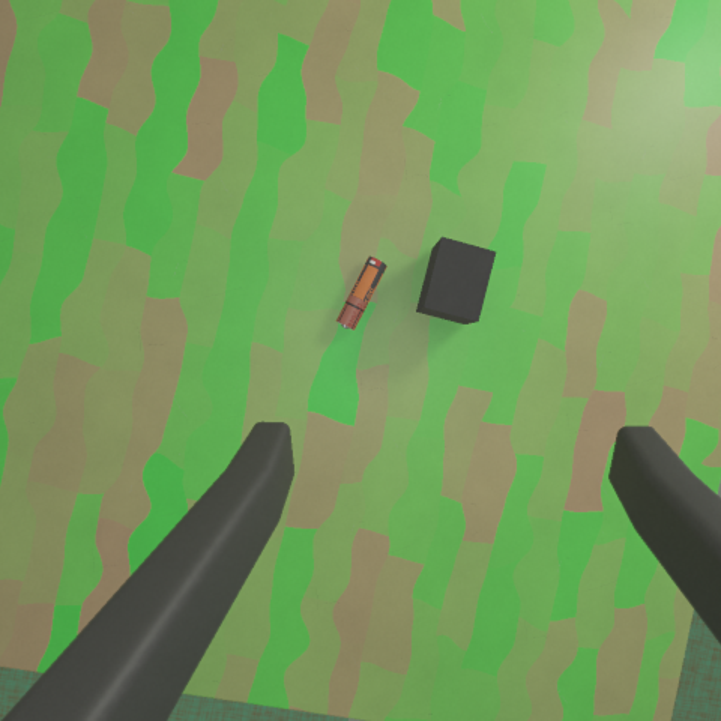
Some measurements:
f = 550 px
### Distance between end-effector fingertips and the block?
22.7 centimetres away.

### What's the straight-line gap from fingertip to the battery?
It's 24.8 centimetres.

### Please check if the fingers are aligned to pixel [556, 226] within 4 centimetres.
no

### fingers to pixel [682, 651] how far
Distance is 39.1 centimetres.

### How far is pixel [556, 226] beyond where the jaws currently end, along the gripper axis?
Roughly 29.0 centimetres.

